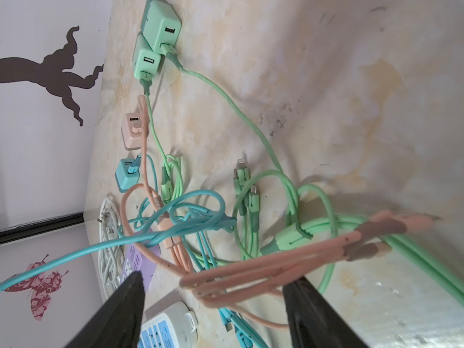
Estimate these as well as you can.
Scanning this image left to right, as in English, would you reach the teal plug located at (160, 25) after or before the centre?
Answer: Before.
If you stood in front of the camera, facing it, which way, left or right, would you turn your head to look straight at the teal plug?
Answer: Right.
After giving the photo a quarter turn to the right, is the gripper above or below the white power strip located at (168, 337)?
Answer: Below.
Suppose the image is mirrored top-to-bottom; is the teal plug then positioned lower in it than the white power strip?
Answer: Yes.
